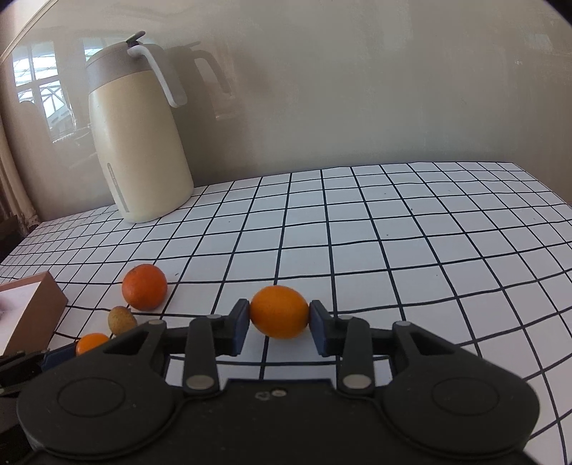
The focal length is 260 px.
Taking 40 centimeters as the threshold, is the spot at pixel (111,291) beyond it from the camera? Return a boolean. False
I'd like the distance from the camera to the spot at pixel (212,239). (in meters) About 0.291 meters
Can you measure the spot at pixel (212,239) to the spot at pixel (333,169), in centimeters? About 22.1 centimeters
